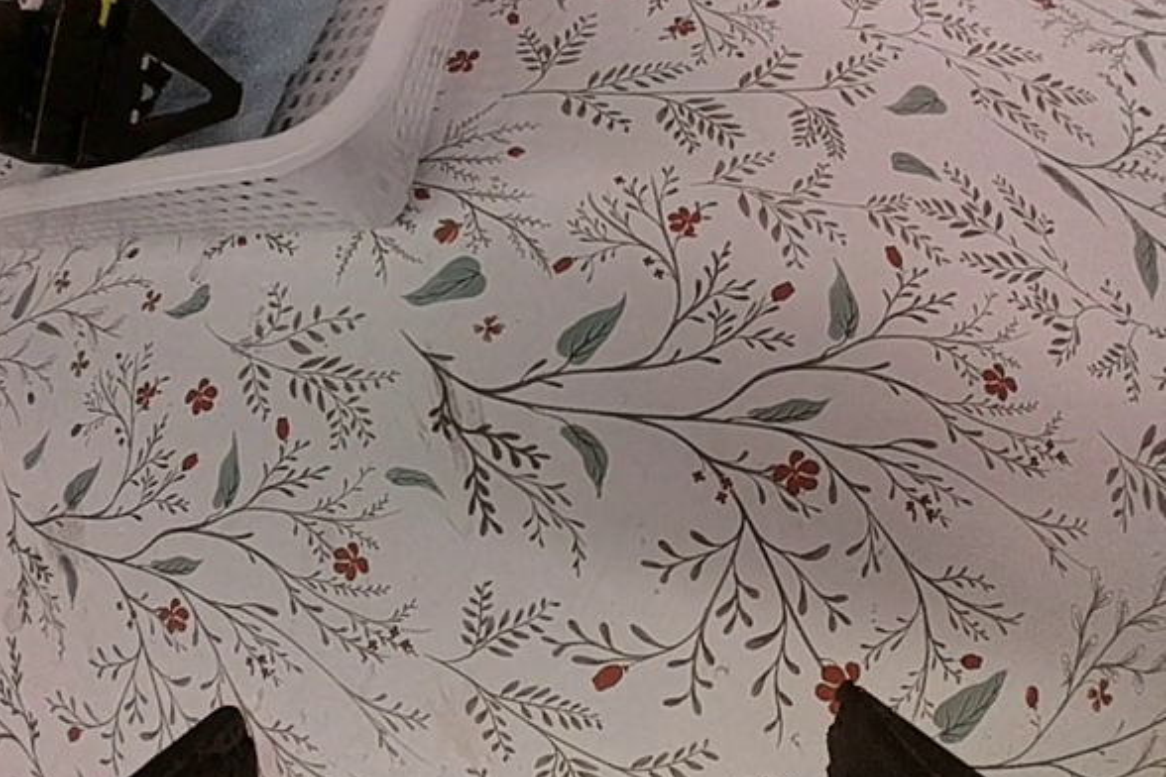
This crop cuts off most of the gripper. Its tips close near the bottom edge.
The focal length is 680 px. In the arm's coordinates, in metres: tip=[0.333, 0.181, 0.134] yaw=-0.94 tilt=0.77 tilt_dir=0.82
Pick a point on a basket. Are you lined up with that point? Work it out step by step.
Basket: at (336, 137)
Where the gripper would land if lowered vertically: (610, 673)
Error right in the image ~ -0.057 m
Error up in the image ~ 0.142 m
Image right, in the arm's axes = (cos(yaw), sin(yaw)) = (cos(-0.94), sin(-0.94)) = (0.590, -0.808)
Image up, in the arm's axes = (-sin(yaw), cos(yaw)) = (0.808, 0.590)
Move = error right * image right + error up * image up = -0.057 * (0.590, -0.808) + 0.142 * (0.808, 0.590) = (0.081, 0.130) m
Target = tip + move = (0.333, 0.181) + (0.081, 0.130) = (0.414, 0.311) m
Distance to move = sqrt(0.081**2 + 0.130**2) = 0.153 m
Lined up (within 0.02 m)? 0.153 >= 0.02, so no
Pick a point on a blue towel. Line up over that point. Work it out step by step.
Blue towel: at (260, 24)
Where the gripper would land if lowered vertically: (610, 673)
Error right in the image ~ -0.160 m
Error up in the image ~ 0.307 m
Image right, in the arm's axes = (cos(yaw), sin(yaw)) = (cos(-0.94), sin(-0.94)) = (0.590, -0.808)
Image up, in the arm's axes = (-sin(yaw), cos(yaw)) = (0.808, 0.590)
Move = error right * image right + error up * image up = -0.160 * (0.590, -0.808) + 0.307 * (0.808, 0.590) = (0.154, 0.310) m
Target = tip + move = (0.333, 0.181) + (0.154, 0.310) = (0.487, 0.491) m
Distance to move = sqrt(0.154**2 + 0.310**2) = 0.346 m
Already lined up (within 0.02 m)? 0.346 >= 0.02, so no
